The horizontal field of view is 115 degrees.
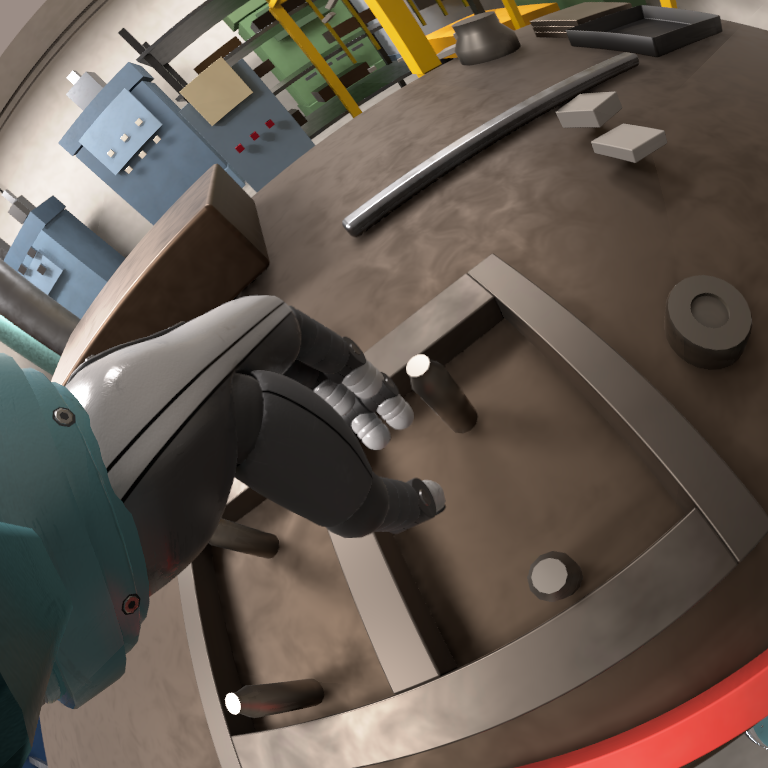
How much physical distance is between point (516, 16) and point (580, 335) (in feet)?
13.116

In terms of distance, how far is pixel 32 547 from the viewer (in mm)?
23

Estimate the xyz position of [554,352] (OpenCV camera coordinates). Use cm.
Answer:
(13.4, -2.5, 28.0)

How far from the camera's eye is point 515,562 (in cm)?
24.7

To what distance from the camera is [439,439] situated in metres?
0.332

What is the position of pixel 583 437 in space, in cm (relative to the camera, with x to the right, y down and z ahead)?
(15.3, 4.1, 26.5)

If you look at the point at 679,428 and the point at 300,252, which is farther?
the point at 300,252

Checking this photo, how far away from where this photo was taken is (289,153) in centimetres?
233.2

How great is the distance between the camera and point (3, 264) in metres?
0.990

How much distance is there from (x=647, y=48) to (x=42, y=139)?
850.8 cm

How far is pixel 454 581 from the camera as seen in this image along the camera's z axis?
0.263 metres

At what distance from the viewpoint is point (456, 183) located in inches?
20.44

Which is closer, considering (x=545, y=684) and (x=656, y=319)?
(x=545, y=684)

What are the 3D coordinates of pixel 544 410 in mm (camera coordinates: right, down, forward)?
(131, 22, 293)

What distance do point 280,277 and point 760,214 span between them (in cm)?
71.7

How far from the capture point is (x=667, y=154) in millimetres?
338

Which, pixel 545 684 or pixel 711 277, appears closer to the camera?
pixel 545 684

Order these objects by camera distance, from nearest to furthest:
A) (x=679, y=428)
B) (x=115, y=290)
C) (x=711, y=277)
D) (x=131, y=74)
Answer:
(x=679, y=428), (x=711, y=277), (x=115, y=290), (x=131, y=74)

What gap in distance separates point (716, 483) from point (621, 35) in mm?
943

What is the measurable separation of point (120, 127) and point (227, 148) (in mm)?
3510

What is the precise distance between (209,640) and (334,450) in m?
0.375

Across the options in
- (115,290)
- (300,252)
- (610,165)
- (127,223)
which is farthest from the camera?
(127,223)

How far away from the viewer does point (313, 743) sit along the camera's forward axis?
0.204m
